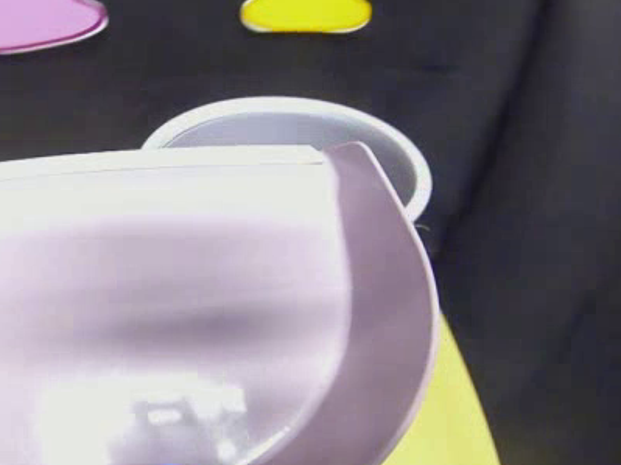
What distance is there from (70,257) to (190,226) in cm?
4.5

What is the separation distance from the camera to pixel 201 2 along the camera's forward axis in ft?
1.637

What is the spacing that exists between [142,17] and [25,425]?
50.7cm

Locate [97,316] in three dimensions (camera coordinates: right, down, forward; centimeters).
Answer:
(-7.1, 3.2, 15.4)

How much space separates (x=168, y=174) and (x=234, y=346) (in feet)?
0.240

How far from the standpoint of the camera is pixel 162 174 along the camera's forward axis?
17.5cm

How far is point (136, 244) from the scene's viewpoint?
16.6 centimetres

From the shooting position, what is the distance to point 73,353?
147 millimetres

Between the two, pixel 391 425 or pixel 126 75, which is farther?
pixel 126 75

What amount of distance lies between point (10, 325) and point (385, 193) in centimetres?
14.5

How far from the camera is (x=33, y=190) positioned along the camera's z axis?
158 millimetres

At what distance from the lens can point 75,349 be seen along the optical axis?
5.82 inches

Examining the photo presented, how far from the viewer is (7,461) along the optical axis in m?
0.118

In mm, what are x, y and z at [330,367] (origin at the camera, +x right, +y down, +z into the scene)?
(9, 52, 168)

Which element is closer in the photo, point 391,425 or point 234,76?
point 391,425

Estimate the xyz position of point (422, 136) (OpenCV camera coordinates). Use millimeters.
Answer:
(175, -160, 719)

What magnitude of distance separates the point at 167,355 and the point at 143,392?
0.016 metres

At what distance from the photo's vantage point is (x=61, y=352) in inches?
5.73

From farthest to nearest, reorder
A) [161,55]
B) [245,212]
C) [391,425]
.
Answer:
[161,55] > [245,212] > [391,425]

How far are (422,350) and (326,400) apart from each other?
1.59 inches

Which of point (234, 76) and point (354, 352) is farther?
point (234, 76)

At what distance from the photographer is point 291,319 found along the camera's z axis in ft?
0.570

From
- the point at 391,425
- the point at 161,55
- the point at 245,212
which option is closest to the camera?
the point at 391,425
